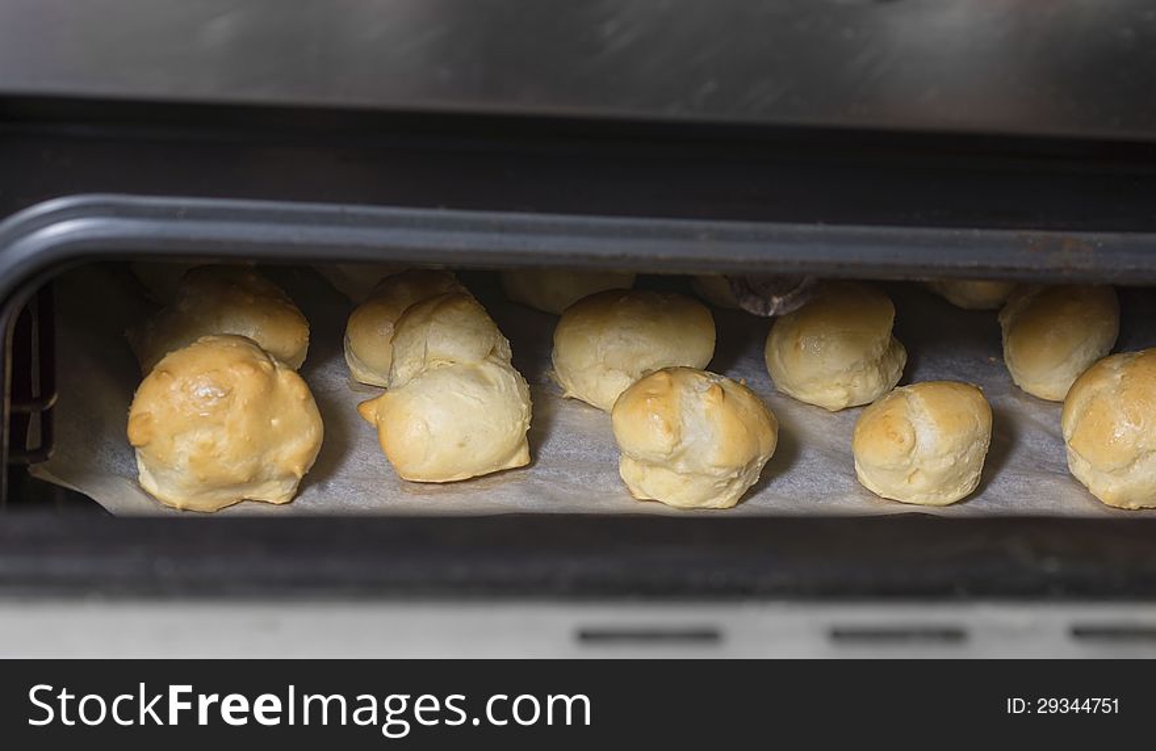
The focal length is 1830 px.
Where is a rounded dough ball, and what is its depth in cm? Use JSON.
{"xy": [222, 427], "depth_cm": 62.0}
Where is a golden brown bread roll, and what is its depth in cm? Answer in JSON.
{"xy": [451, 395], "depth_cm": 65.3}
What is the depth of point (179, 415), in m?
0.619
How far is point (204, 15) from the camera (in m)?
0.494
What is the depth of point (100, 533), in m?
0.504
